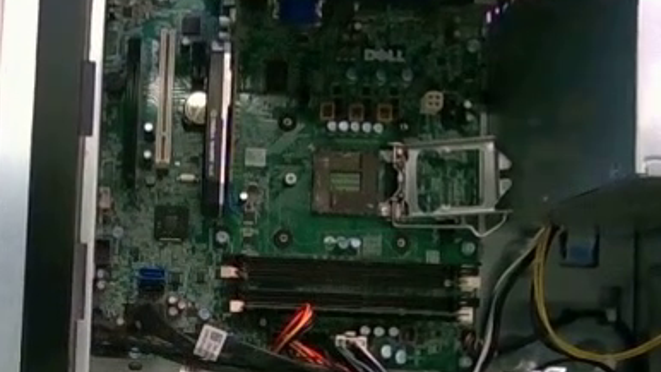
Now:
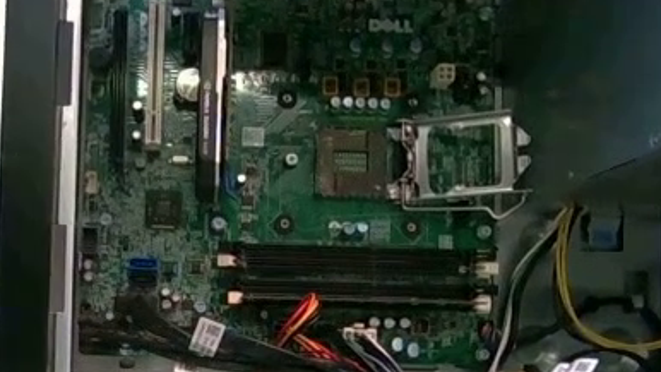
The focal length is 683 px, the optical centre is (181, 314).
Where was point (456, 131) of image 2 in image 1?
[443, 154]
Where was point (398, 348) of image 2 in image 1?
[387, 355]
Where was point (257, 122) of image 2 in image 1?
[259, 143]
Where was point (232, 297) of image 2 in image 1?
[233, 305]
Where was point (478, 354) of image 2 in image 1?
[461, 361]
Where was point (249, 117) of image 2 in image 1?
[251, 138]
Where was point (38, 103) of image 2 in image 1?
[64, 135]
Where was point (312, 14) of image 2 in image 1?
[312, 44]
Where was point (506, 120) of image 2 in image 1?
[489, 146]
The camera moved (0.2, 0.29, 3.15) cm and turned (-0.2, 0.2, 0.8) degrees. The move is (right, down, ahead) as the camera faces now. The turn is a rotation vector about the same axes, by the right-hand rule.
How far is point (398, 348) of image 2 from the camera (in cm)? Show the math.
Same point in image 1: (387, 355)
Lens distortion: small
Corrected for the turn = (387, 355) rotated by (0.2, -0.2, -0.8) degrees = (385, 350)
Parallax in x = 385 − 398 = -13 px
Pixels from centre = 385 − 181 = 204 px
Depth = (focal length × move right − pixels from centre × move ahead) ÷ parallax = (683 × 0.2 − 204 × 3.15) ÷ (-13) = (136.6 − 642.6) ÷ (-13) = -506 ÷ (-13) = 38.9 cm
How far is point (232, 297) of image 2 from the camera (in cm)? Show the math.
Same point in image 1: (233, 305)
Lens distortion: small
Corrected for the turn = (233, 305) rotated by (0.2, -0.2, -0.8) degrees = (230, 302)
Parallax in y = 302 − 297 = 5 px, too small to triangulate
Depth by eye ≈ 37.4 cm
